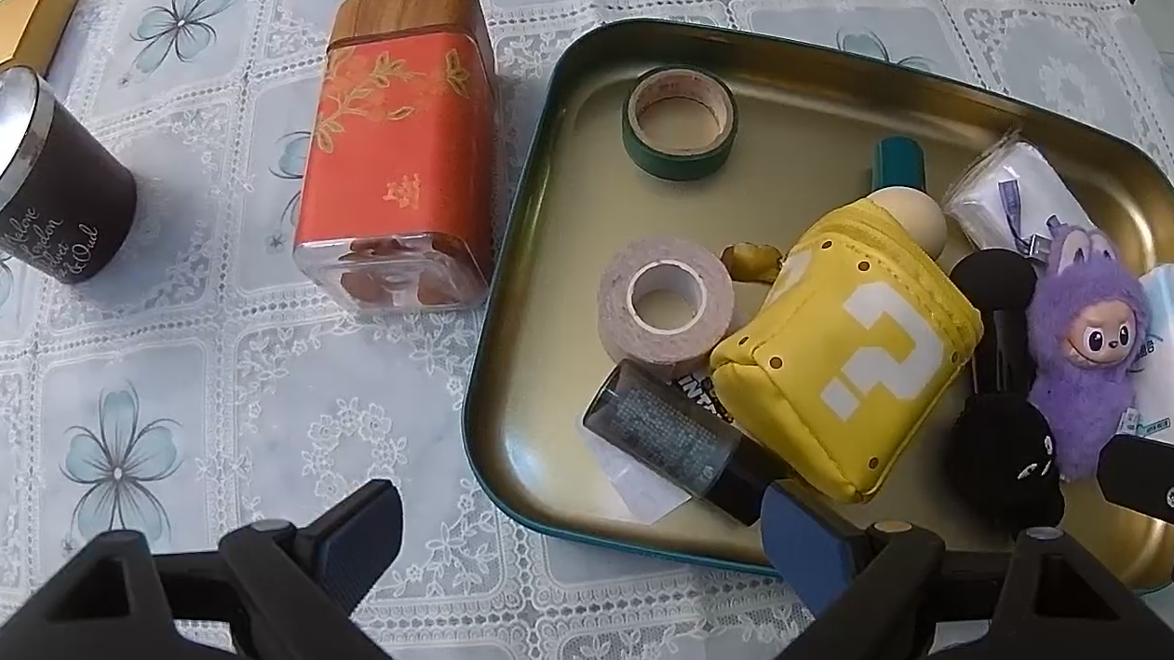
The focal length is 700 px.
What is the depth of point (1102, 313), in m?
0.20
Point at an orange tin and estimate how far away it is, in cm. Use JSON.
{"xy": [397, 182], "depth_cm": 22.1}
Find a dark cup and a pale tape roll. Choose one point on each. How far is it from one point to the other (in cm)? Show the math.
Dark cup: at (20, 174), depth ~ 21.3 cm
Pale tape roll: at (655, 262), depth ~ 24.5 cm
Difference in the image plane ~ 26.4 cm
Depth difference = 24.5 - 21.3 = 3.2 cm
Straight-line distance = sqrt(difference in the image plane**2 + depth difference**2) = sqrt(26.4**2 + 3.2**2) = 26.6 cm
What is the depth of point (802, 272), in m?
0.21
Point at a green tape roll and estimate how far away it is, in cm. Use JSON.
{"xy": [676, 162], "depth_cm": 26.9}
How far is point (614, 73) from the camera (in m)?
0.29
